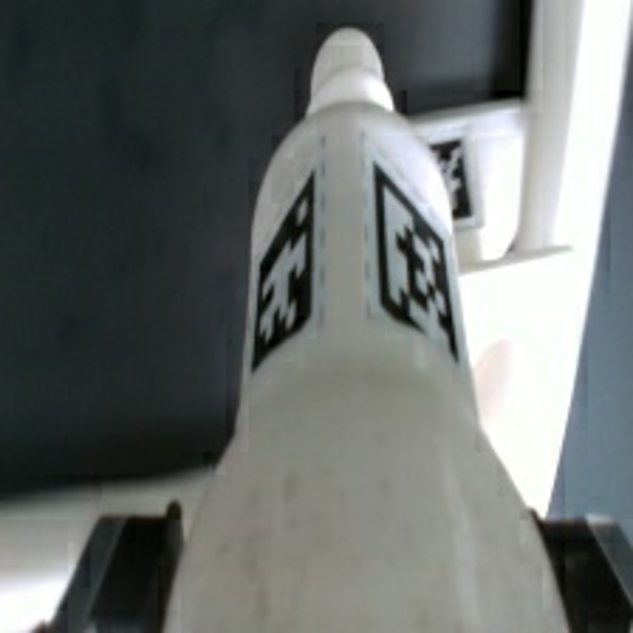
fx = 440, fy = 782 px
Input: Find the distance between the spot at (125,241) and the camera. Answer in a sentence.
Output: The spot at (125,241) lies at roughly 18.5 cm from the camera.
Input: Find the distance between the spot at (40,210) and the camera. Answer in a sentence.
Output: The spot at (40,210) lies at roughly 17.6 cm from the camera.
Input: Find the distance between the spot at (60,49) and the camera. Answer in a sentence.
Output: The spot at (60,49) lies at roughly 16.4 cm from the camera.
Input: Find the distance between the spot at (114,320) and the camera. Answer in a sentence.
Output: The spot at (114,320) lies at roughly 19.2 cm from the camera.
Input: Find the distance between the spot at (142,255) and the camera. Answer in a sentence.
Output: The spot at (142,255) lies at roughly 18.8 cm from the camera.
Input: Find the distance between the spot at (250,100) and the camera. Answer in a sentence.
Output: The spot at (250,100) lies at roughly 18.2 cm from the camera.
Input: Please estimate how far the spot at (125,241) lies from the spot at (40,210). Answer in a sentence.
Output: The distance from the spot at (125,241) to the spot at (40,210) is 3.1 cm.
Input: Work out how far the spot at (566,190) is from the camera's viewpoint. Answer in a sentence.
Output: The spot at (566,190) is at a depth of 18.7 cm.
